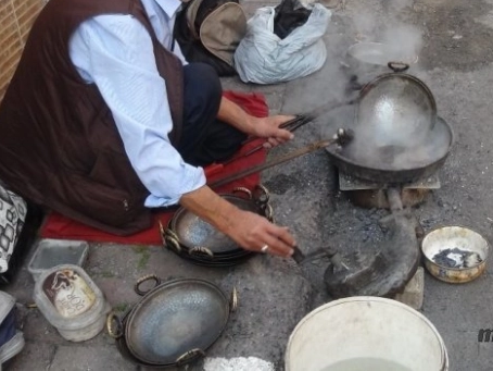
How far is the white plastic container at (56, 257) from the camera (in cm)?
315.6
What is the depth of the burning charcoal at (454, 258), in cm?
351.6
